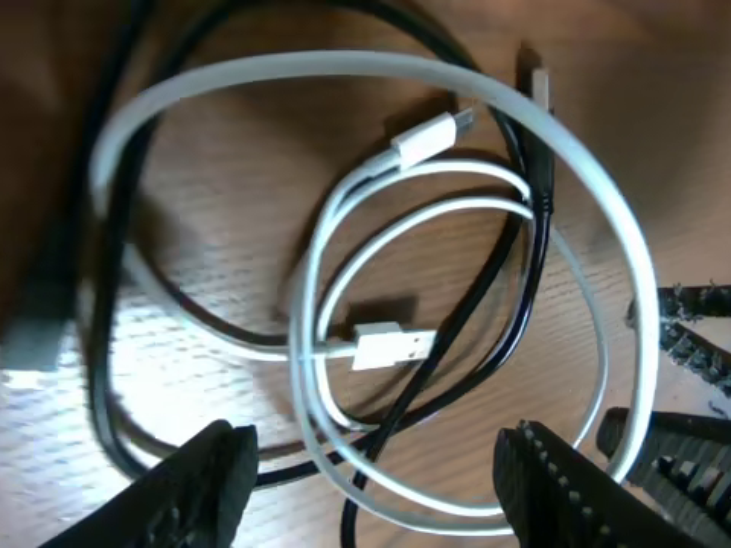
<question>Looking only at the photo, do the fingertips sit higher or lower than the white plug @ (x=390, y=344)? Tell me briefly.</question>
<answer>The fingertips are lower in the photo.</answer>
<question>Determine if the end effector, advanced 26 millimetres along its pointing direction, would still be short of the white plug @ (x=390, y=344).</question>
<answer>Yes</answer>
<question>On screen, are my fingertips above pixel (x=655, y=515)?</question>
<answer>Yes.</answer>
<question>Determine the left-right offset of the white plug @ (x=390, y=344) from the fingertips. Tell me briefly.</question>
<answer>4 millimetres right, more or less.</answer>
